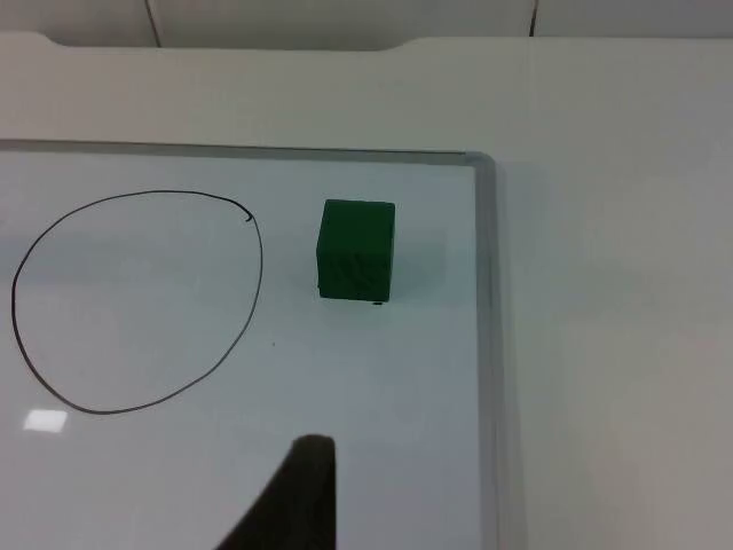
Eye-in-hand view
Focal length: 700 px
viewer distance to the green cube = 45.1 cm
gripper opening for the green cube = 5.0 cm
